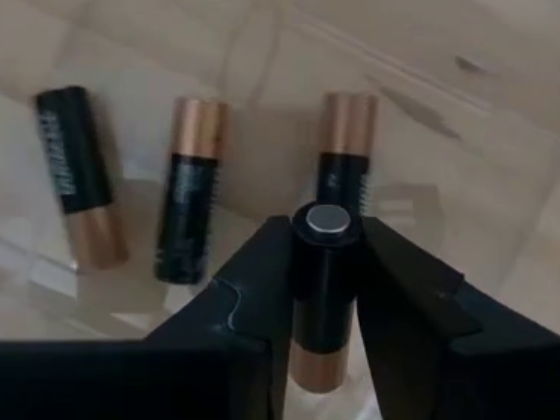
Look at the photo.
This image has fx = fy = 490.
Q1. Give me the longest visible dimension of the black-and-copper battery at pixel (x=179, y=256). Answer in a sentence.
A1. The longest visible dimension of the black-and-copper battery at pixel (x=179, y=256) is 1.9 inches.

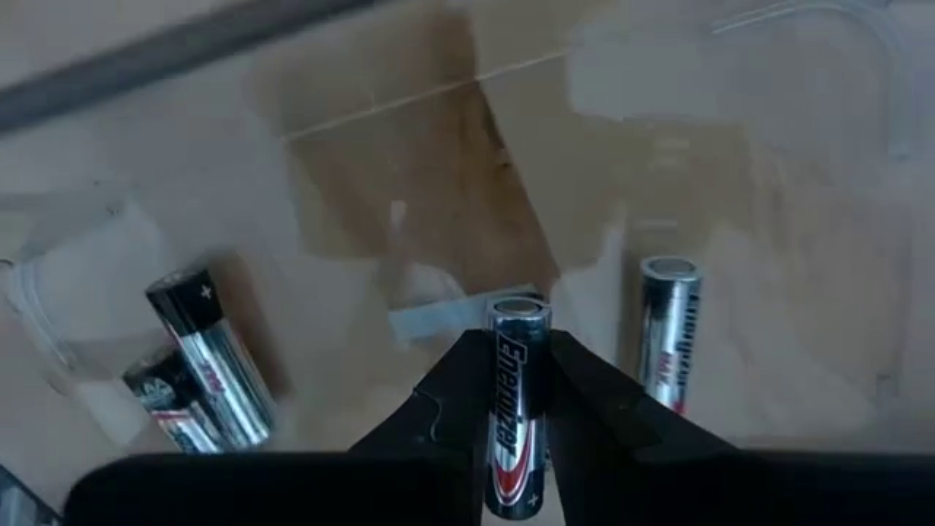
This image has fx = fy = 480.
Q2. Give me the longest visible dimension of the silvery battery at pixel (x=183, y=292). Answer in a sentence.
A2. The longest visible dimension of the silvery battery at pixel (x=183, y=292) is 2.0 inches.

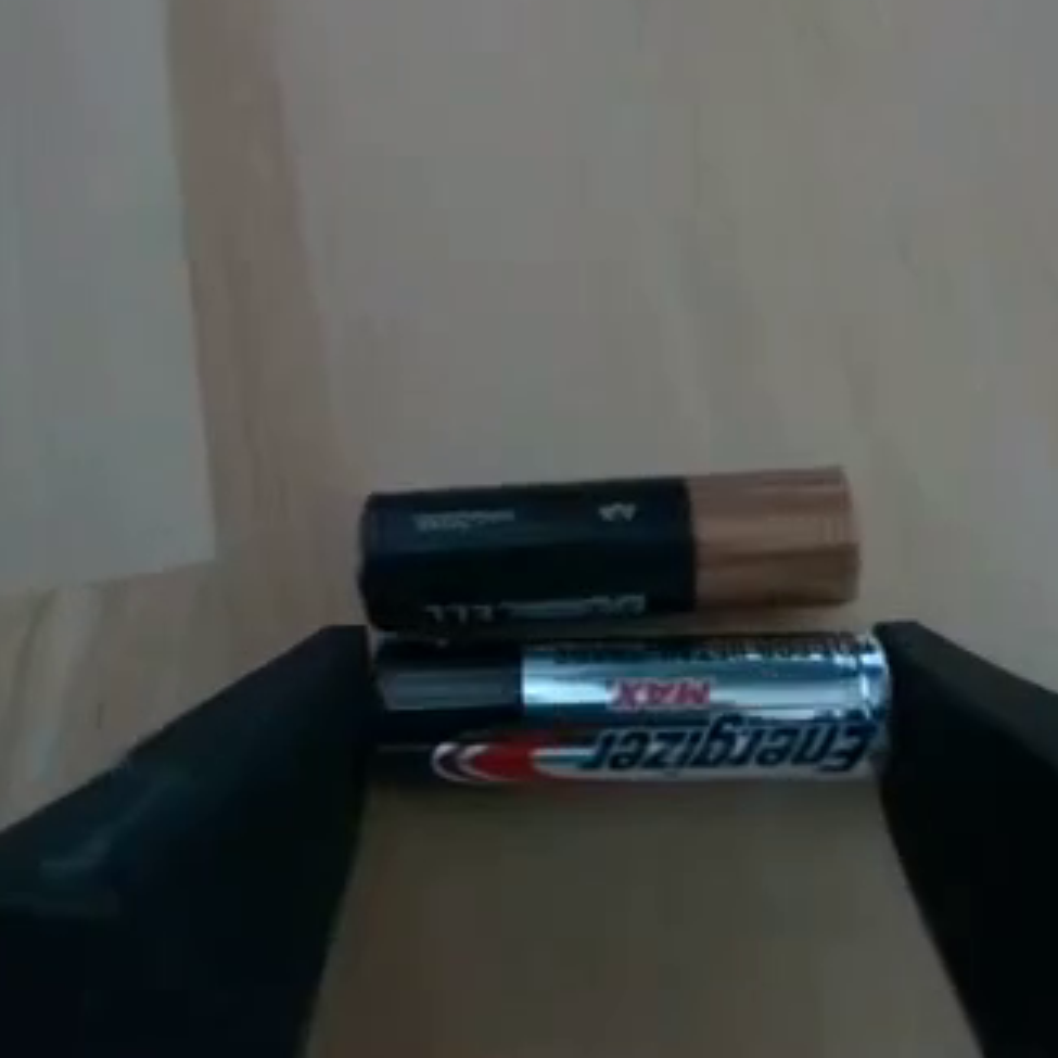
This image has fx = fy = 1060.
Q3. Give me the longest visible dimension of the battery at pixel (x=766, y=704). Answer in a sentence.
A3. The longest visible dimension of the battery at pixel (x=766, y=704) is 1.8 inches.

